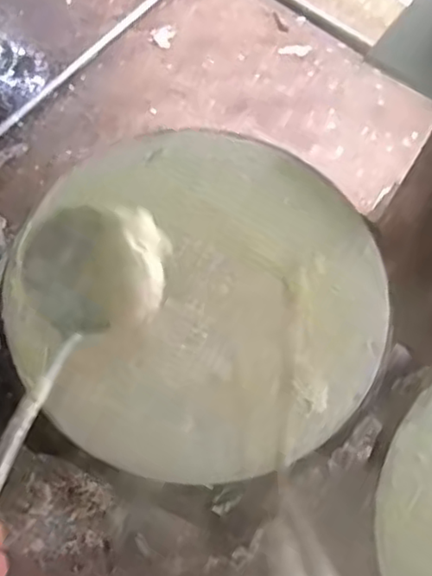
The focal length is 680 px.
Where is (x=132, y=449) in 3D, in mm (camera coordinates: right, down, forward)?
(-81, 155, 645)

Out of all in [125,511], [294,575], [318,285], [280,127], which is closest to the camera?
[294,575]

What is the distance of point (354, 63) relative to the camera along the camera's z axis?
194.1cm

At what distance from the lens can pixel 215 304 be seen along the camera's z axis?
69.9 cm

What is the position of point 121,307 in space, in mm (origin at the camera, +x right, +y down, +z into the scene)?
(-72, 15, 509)

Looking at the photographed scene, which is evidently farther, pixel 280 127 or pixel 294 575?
pixel 280 127

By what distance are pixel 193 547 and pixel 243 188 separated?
0.85 m

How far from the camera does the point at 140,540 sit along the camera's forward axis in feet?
4.45

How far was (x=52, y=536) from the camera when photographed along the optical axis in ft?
4.51

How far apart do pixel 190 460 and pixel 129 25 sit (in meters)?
1.61

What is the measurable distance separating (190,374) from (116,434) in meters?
0.09

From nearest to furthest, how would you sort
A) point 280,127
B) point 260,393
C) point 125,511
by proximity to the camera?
point 260,393 → point 125,511 → point 280,127

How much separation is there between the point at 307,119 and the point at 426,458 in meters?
1.33

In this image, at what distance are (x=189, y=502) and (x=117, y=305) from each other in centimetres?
94.2

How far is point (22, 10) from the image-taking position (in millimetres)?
1963

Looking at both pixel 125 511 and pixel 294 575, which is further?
pixel 125 511

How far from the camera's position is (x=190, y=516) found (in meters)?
1.34

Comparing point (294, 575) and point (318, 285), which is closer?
point (294, 575)

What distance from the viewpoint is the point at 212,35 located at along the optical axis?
1.95 meters

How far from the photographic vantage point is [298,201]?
767 mm

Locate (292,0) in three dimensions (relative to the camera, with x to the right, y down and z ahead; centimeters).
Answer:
(21.9, -83.9, 204.6)

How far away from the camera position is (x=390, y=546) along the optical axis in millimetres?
627

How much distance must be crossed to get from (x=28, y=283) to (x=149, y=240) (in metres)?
0.10
